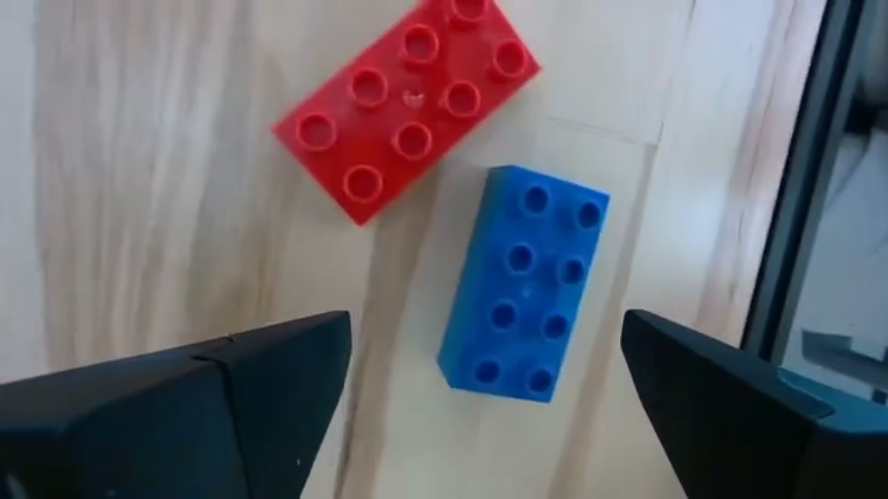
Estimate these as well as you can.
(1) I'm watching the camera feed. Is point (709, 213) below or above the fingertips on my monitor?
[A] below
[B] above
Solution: B
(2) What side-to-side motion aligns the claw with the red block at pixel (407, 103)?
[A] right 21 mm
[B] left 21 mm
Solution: B
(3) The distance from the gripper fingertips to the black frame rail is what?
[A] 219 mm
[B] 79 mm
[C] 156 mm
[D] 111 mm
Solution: C
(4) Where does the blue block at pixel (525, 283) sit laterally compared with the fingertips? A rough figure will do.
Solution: right 12 mm
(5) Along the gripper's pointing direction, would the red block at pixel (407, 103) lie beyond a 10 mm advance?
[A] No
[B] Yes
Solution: B
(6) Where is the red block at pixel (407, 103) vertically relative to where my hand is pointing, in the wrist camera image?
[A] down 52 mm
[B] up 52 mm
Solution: B
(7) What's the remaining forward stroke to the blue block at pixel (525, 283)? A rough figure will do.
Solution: 23 mm
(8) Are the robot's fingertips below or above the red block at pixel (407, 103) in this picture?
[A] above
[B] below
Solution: B
